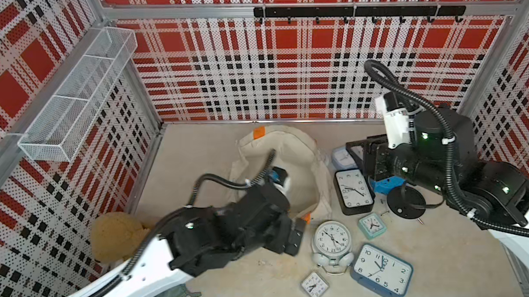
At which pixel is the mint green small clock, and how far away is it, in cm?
(372, 225), 93.2 cm
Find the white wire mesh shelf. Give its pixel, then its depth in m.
(58, 133), 0.694 m
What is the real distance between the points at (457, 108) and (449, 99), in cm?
6.0
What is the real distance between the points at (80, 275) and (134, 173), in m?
0.381
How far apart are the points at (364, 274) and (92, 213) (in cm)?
76.1
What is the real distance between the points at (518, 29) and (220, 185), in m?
0.981
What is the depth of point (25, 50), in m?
0.666
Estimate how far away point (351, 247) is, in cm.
89.1
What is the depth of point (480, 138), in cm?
114.5
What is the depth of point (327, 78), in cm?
114.4
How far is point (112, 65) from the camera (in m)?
0.795
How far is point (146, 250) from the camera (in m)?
0.423
